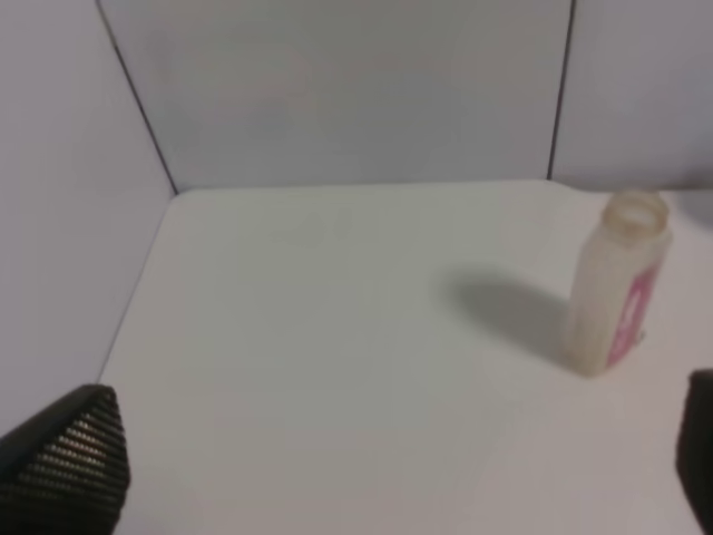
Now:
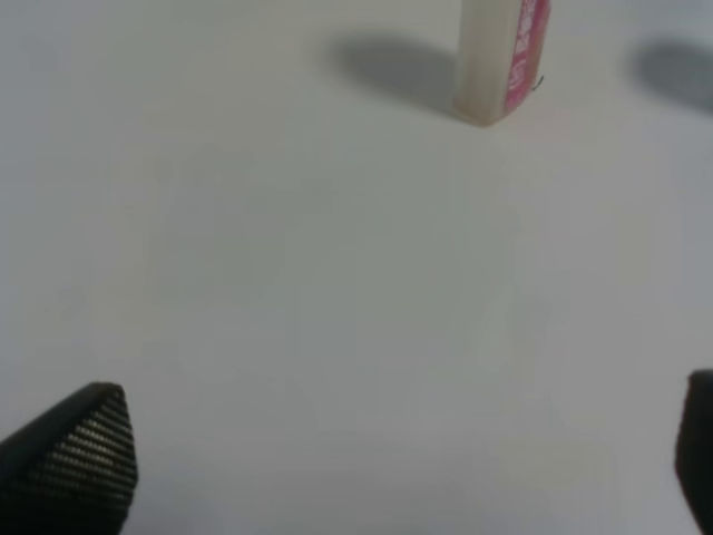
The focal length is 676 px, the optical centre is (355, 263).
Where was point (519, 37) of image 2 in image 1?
[623, 319]
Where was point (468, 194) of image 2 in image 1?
[570, 452]
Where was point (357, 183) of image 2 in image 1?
[466, 426]
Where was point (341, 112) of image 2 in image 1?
[454, 347]
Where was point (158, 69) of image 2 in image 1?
[298, 287]
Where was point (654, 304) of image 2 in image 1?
out of view
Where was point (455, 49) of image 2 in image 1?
[561, 291]
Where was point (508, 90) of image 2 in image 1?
[611, 354]
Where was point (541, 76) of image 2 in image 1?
[643, 332]
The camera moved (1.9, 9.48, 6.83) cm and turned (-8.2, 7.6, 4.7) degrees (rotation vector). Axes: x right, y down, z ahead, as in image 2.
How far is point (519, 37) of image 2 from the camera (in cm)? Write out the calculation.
Match in image 1: (623, 319)
Lens distortion: small
Without the rotation = (623, 319) rotated by (8.2, -7.6, -4.7) degrees = (524, 204)
Disparity in y = 204 - 37 = 167 px
Pixels from centre = 204 - 263 = -59 px
Depth = (focal length · move down - pixels from centre · move ahead) / disparity = (676 · 9.48 - (-59) · 6.83) / 167 = (6408.48 - (-402.97)) / 167 = 6811.45 / 167 = 40.8 cm
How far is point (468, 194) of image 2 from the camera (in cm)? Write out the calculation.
Match in image 1: (570, 452)
Lens distortion: small
Without the rotation = (570, 452) rotated by (8.2, -7.6, -4.7) degrees = (480, 333)
Disparity in y = 333 - 194 = 139 px
Pixels from centre = 333 - 263 = 70 px
Depth = (focal length · move down - pixels from centre · move ahead) / disparity = (676 · 9.48 - 70 · 6.83) / 139 = (6408.48 - 478.1) / 139 = 5930.38 / 139 = 42.7 cm
